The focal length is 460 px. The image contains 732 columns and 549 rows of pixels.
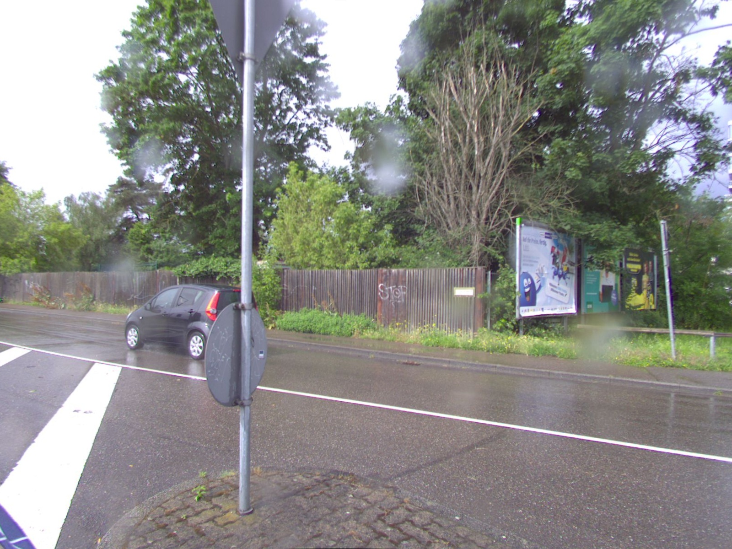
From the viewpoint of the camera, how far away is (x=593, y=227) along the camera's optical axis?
44.1ft

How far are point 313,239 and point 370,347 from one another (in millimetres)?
5530

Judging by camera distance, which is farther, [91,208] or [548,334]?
[91,208]

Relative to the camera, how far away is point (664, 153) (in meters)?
14.5

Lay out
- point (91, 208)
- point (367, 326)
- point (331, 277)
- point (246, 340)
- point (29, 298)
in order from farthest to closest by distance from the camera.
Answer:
point (91, 208)
point (29, 298)
point (331, 277)
point (367, 326)
point (246, 340)

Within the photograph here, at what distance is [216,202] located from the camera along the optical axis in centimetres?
3147

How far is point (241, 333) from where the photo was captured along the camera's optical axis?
8736 mm

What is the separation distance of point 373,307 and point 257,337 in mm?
5698

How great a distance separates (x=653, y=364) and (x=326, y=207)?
38.2 ft

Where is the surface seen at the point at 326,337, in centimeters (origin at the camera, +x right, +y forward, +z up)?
(-120, 1391, -186)

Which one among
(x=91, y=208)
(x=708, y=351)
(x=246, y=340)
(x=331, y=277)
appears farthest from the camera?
(x=91, y=208)

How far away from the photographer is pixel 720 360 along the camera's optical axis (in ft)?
31.1

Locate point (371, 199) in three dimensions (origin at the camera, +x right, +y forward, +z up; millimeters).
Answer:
(190, 17656, 2832)

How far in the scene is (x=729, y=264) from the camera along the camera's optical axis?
21.0 meters

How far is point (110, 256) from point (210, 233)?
57.3 meters

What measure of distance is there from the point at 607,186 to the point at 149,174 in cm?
2341

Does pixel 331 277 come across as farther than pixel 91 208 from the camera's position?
No

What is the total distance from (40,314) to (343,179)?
16514 mm

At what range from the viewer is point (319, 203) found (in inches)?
701

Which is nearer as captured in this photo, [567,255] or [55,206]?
[567,255]

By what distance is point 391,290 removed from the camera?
44.9 feet

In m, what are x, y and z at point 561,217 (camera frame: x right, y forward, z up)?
(5.68, 13.63, 1.62)

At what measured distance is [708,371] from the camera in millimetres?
9291
